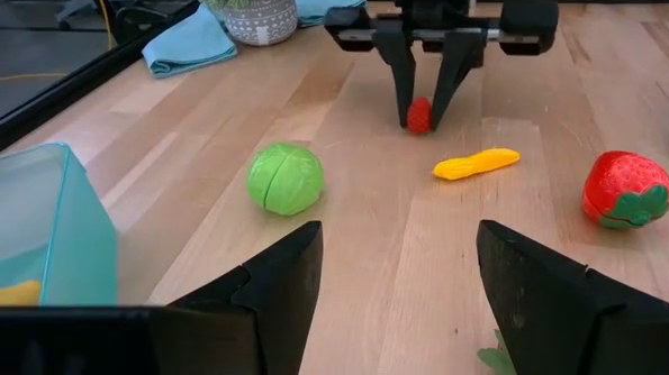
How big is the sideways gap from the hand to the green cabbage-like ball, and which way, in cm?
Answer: 5.9 centimetres to the left
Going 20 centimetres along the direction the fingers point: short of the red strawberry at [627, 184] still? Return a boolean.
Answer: false
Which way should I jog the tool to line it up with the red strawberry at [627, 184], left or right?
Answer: right
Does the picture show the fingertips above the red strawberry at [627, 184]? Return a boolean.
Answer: false
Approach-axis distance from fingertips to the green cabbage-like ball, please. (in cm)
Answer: 12.0 centimetres
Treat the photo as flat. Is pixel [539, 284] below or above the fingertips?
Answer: below
